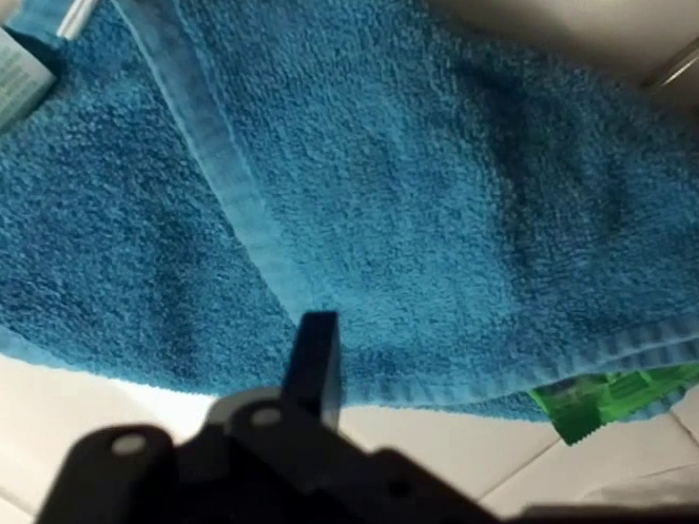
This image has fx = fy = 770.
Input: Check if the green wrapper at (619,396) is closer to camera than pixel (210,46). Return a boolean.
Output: false
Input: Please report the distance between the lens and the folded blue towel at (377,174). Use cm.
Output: around 23.5cm
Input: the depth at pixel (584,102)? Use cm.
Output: around 23.5cm
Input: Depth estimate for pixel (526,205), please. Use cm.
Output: around 23.5cm
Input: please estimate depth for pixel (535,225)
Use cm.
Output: around 23.7cm
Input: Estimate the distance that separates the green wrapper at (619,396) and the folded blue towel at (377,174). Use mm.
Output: around 117mm
